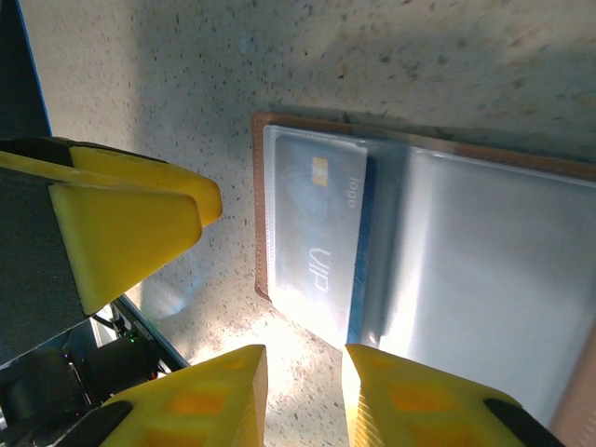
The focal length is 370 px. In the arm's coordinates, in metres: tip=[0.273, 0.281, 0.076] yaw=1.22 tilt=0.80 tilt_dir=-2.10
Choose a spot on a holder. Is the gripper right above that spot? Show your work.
Holder: at (466, 262)
Going straight down, the gripper lands at: (414, 287)
Offset right in the image ~ 0.017 m
Offset up in the image ~ 0.015 m
Image right, in the arm's axes = (cos(yaw), sin(yaw)) = (cos(1.22), sin(1.22)) = (0.344, 0.939)
Image up, in the arm's axes = (-sin(yaw), cos(yaw)) = (-0.939, 0.344)
Move = offset right * image right + offset up * image up = 0.017 * (0.344, 0.939) + 0.015 * (-0.939, 0.344) = (-0.008, 0.021) m
New position = tip + move = (0.273, 0.281) + (-0.008, 0.021) = (0.265, 0.302) m
Length of the move = sqrt((-0.008)**2 + 0.021**2) = 0.022 m
Lined up (within 0.02 m)? 0.022 >= 0.02, so no
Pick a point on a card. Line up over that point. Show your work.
Card: at (321, 242)
Going straight down, the gripper lands at: (414, 287)
Offset right in the image ~ -0.042 m
Offset up in the image ~ 0.006 m
Image right, in the arm's axes = (cos(yaw), sin(yaw)) = (cos(1.22), sin(1.22)) = (0.344, 0.939)
Image up, in the arm's axes = (-sin(yaw), cos(yaw)) = (-0.939, 0.344)
Move = offset right * image right + offset up * image up = -0.042 * (0.344, 0.939) + 0.006 * (-0.939, 0.344) = (-0.020, -0.037) m
New position = tip + move = (0.273, 0.281) + (-0.020, -0.037) = (0.253, 0.244) m
Length of the move = sqrt((-0.020)**2 + (-0.037)**2) = 0.042 m
Lined up before moving (within 0.02 m)? 0.042 >= 0.02, so no
